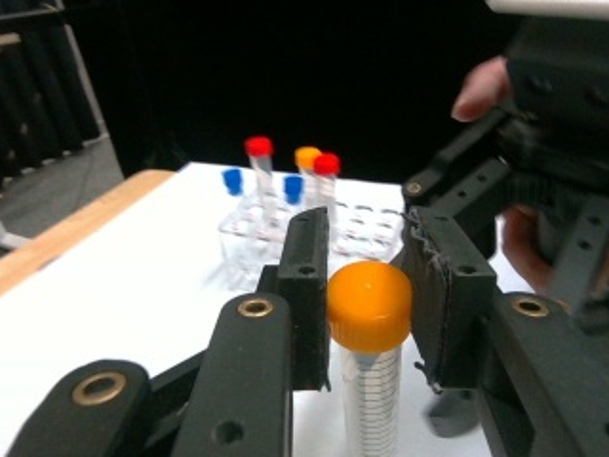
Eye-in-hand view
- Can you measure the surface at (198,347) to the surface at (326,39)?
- The Euclidean distance from the surface at (198,347) to the surface at (326,39) measures 32.7 inches.
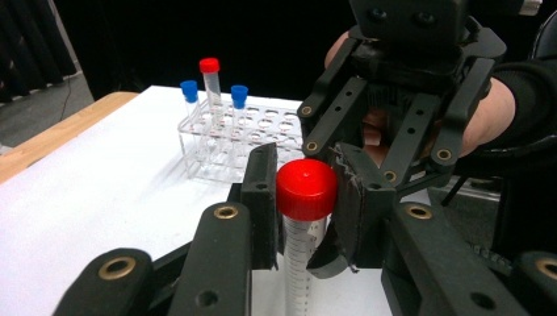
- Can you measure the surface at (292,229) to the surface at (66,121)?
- The Euclidean distance from the surface at (292,229) to the surface at (66,121) measures 22.0 inches.
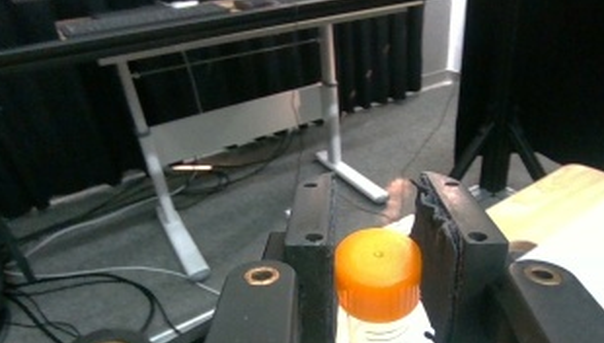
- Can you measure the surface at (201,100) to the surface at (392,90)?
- The Euclidean distance from the surface at (201,100) to the surface at (392,90) measures 46.3 inches.
